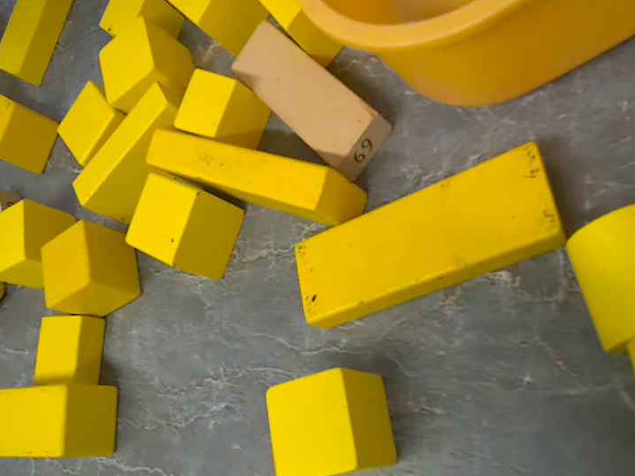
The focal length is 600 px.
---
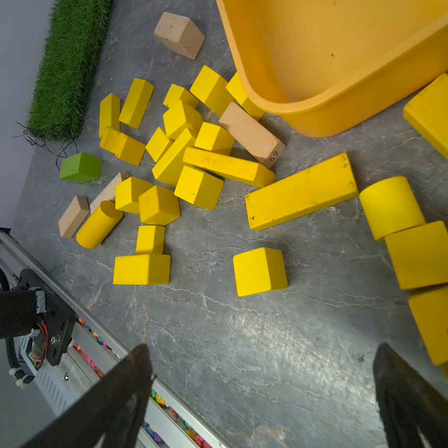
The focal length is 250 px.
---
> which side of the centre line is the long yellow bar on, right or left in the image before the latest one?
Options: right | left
right
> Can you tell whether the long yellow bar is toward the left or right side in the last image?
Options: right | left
right
